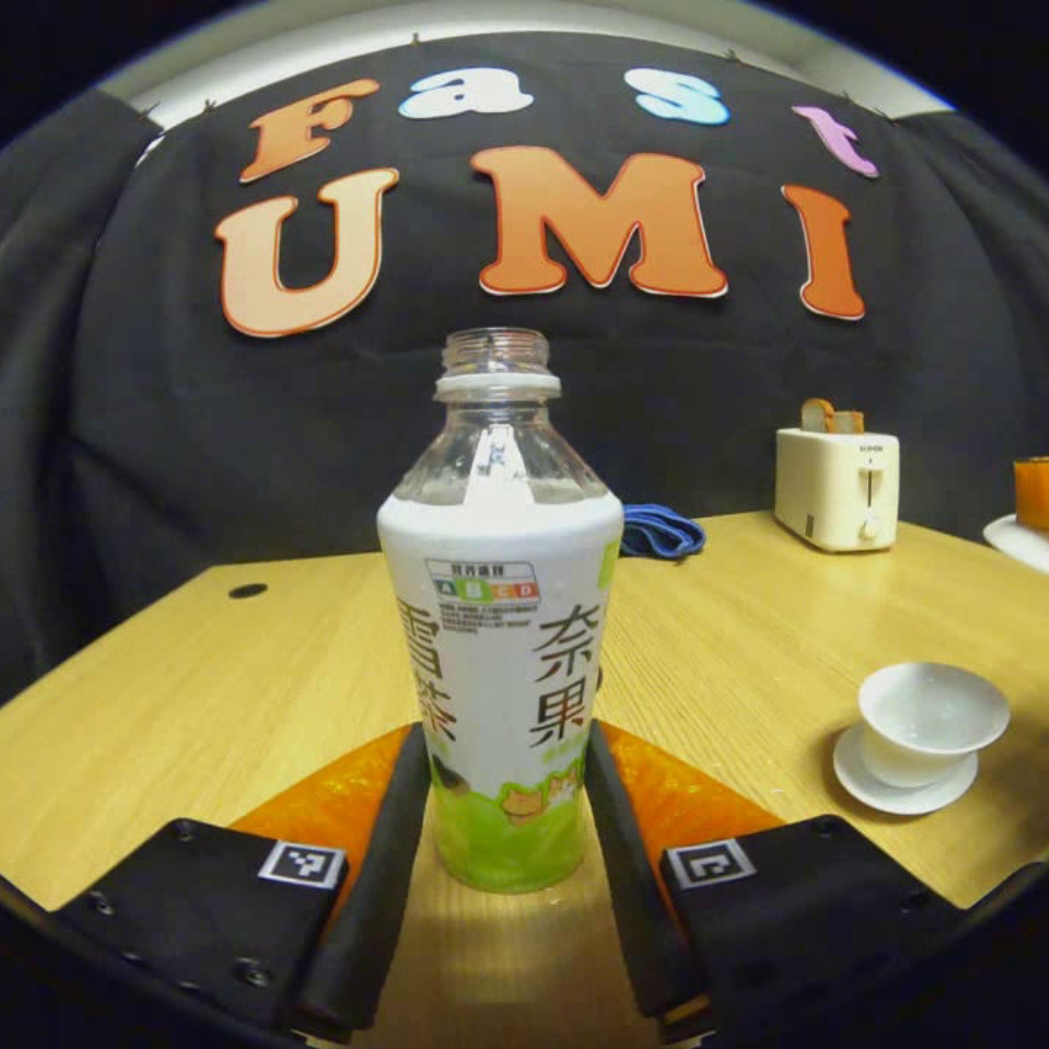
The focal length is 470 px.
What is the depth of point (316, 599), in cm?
49.3
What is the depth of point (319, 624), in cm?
42.9
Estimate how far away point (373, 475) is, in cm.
59.7
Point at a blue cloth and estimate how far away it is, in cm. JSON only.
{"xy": [660, 533], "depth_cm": 56.0}
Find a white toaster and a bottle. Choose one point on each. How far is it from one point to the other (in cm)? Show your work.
White toaster: at (835, 468), depth ≈ 44.8 cm
Bottle: at (499, 515), depth ≈ 8.7 cm
Difference in the image plane ≈ 40.9 cm
Depth difference = 44.8 − 8.7 = 36.1 cm
Distance = √(difference in the image plane² + depth difference²) = √(40.9² + 36.1²) = 54.6 cm
